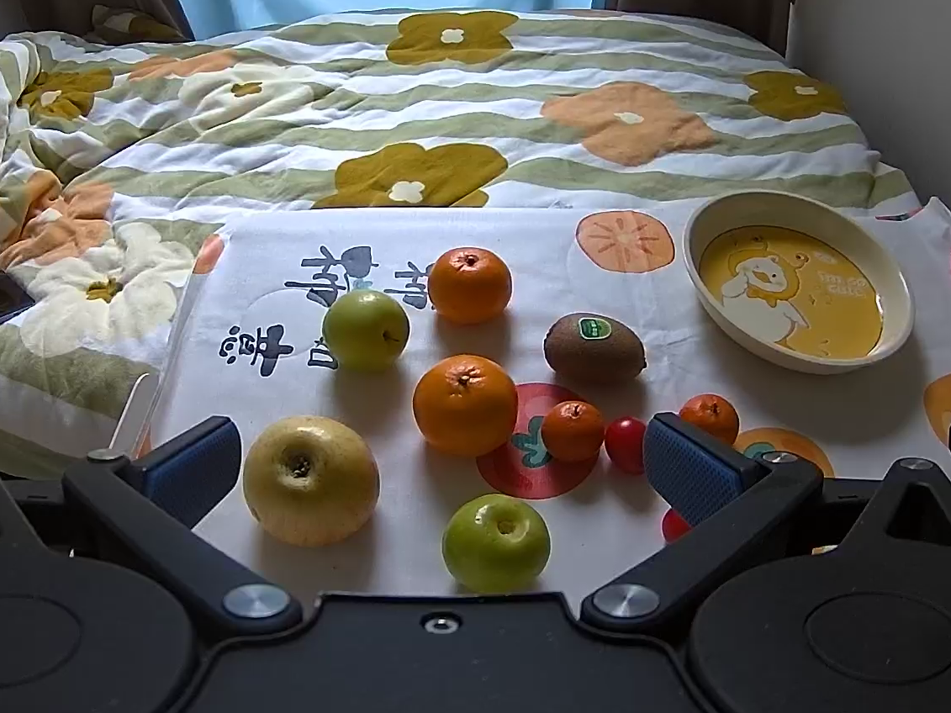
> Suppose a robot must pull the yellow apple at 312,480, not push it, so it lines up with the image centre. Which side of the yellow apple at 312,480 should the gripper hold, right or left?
right
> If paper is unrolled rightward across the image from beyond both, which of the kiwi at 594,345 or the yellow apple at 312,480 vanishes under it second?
the kiwi
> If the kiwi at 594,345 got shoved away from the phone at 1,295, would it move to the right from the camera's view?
yes
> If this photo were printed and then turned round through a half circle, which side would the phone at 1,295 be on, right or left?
right
